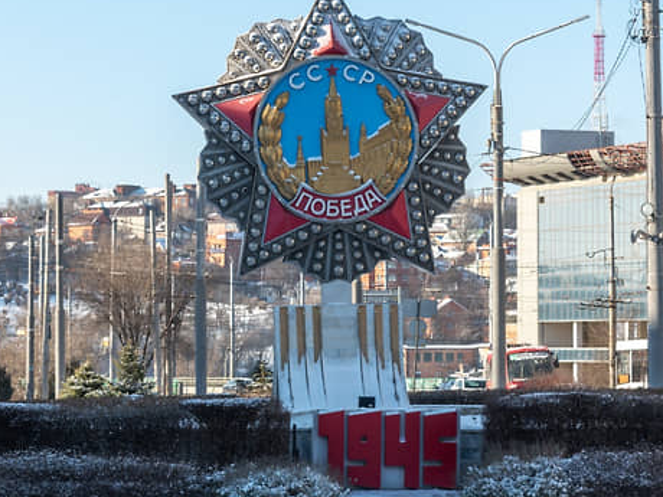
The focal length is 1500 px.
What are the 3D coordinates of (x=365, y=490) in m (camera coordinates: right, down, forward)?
(0.46, 3.32, 20.56)

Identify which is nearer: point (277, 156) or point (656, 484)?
point (656, 484)

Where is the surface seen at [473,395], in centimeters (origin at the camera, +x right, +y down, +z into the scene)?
(249, 258, 2625)

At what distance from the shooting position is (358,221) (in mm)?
25609

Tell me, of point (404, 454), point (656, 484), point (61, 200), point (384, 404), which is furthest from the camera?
point (61, 200)

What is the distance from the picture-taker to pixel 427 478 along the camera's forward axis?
68.4ft

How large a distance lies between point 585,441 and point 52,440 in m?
7.28

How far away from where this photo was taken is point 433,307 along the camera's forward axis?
41042 millimetres

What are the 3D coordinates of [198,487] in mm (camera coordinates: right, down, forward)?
(-1521, 2729, 17081)

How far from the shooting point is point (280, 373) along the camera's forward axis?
81.4 ft

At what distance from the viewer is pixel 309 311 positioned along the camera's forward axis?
25096 millimetres

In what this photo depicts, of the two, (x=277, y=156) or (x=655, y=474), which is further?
(x=277, y=156)

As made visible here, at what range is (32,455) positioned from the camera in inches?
748

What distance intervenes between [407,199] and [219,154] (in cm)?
332

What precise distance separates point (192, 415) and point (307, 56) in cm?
759

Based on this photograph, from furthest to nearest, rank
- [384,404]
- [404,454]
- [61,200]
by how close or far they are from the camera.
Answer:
[61,200], [384,404], [404,454]

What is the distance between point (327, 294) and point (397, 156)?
264cm

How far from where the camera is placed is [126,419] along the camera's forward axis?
19858mm

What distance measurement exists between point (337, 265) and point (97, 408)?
6433 millimetres

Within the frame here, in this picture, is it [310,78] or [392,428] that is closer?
[392,428]

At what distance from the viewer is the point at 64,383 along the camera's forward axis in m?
48.9

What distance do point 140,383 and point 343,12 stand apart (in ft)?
61.4

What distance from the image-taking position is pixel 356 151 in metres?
25.3
